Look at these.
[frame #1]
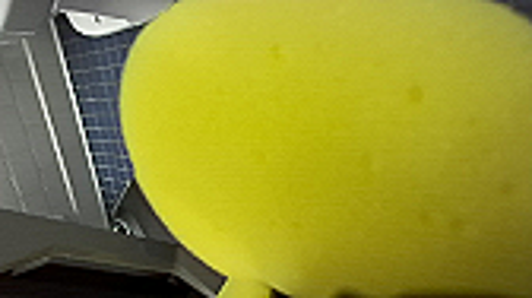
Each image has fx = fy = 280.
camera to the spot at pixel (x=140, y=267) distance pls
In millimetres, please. 289 mm
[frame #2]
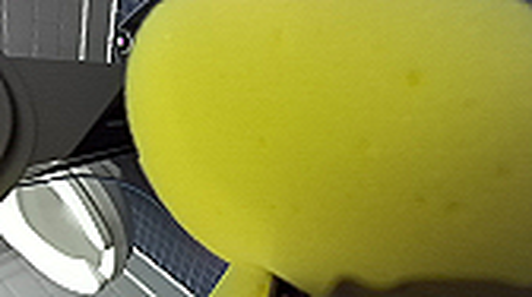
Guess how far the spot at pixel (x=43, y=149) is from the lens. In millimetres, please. 184 mm
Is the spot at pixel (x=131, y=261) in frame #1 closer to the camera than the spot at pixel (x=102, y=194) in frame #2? yes
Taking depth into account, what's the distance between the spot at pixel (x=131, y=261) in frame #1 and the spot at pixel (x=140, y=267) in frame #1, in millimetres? 12 mm
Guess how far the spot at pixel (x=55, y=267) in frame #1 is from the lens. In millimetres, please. 254 mm
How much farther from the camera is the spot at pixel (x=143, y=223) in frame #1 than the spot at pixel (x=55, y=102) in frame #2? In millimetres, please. 346 mm
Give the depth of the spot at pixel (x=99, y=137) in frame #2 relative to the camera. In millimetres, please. 236 mm
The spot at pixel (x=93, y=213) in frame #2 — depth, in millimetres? 562 mm
